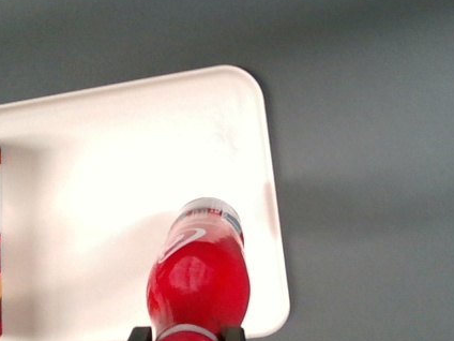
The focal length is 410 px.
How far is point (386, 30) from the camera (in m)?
0.356
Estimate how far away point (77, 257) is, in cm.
41.5
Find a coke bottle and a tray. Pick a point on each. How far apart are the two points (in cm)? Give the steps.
Coke bottle: at (196, 272), depth: about 16.9 cm
Tray: at (96, 154), depth: about 39.2 cm
Gap across the image: about 12.7 cm
Depth gap = 39.2 - 16.9 = 22.3 cm
Distance = sqrt(gap across the image^2 + depth gap^2) = sqrt(12.7^2 + 22.3^2) = 25.7 cm
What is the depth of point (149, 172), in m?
0.392
